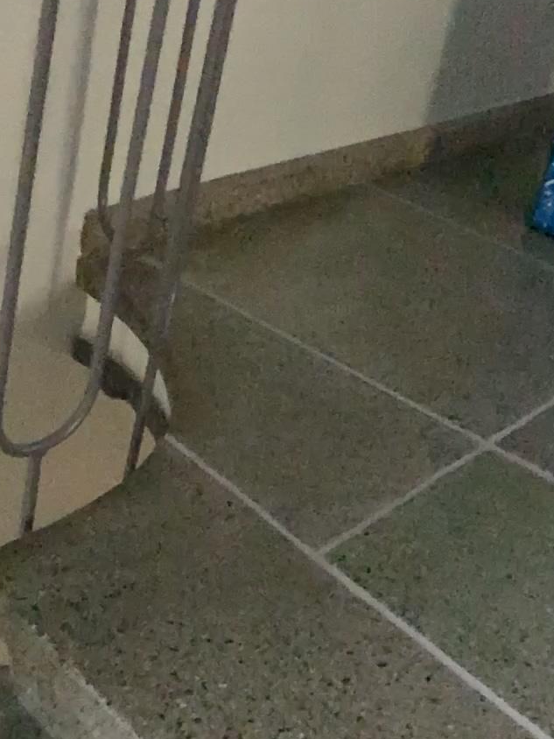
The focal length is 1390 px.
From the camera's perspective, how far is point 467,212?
2724 millimetres

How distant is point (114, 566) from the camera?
1.49m

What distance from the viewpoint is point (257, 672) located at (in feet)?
4.57

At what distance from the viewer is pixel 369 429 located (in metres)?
1.87

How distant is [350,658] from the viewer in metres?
1.44

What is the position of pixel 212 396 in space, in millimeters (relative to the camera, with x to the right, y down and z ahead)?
(-87, 36, 1868)

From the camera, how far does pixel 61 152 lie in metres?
2.03

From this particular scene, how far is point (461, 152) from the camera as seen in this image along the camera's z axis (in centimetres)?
301

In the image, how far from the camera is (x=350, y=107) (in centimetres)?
260

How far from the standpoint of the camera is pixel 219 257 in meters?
2.27
